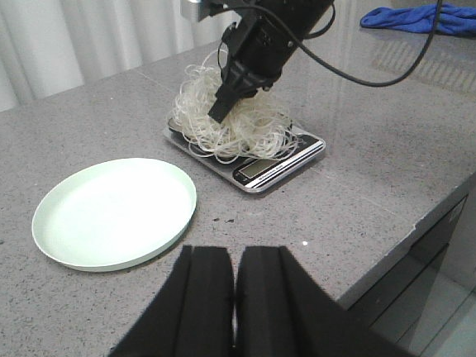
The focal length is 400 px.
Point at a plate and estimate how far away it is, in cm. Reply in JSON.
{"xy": [111, 211], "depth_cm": 48.1}
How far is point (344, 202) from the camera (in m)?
0.48
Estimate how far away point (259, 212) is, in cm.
47.3
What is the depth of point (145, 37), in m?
0.85
